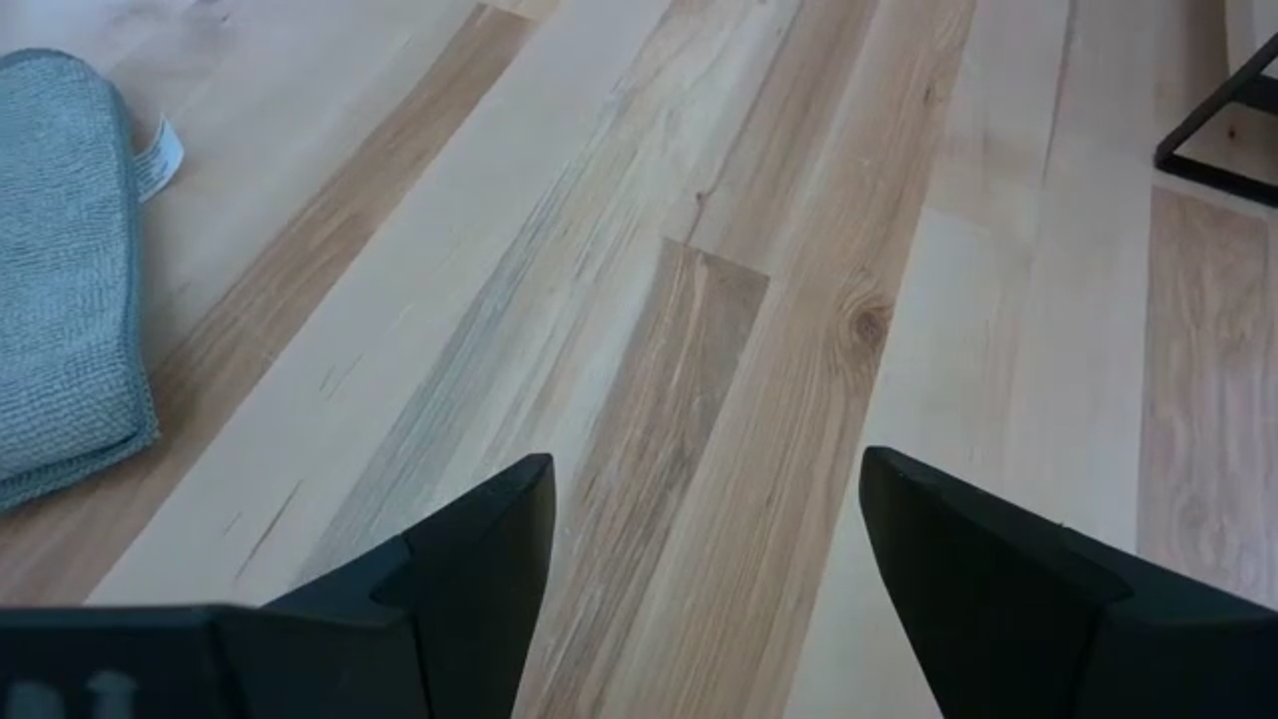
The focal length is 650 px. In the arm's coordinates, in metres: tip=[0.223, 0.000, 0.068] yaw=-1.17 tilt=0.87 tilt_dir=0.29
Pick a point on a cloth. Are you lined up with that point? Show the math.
Cloth: pixel (60, 300)
Going straight down, the gripper lands at: (648, 576)
Offset right in the image ≈ -0.172 m
Offset up in the image ≈ 0.071 m
Image right, in the arm's axes = (cos(yaw), sin(yaw)) = (cos(-1.17), sin(-1.17)) = (0.390, -0.921)
Image up, in the arm's axes = (-sin(yaw), cos(yaw)) = (0.921, 0.390)
Move = offset right · image right + offset up · image up = -0.172 · (0.390, -0.921) + 0.071 · (0.921, 0.390) = (-0.002, 0.186) m
Goal = tip + move = (0.223, 0.000) + (-0.002, 0.186) = (0.221, 0.186) m
Length of the move = √((-0.002)² + 0.186²) = 0.186 m
Lined up (within 0.02 m)? 0.186 ≥ 0.02, so no
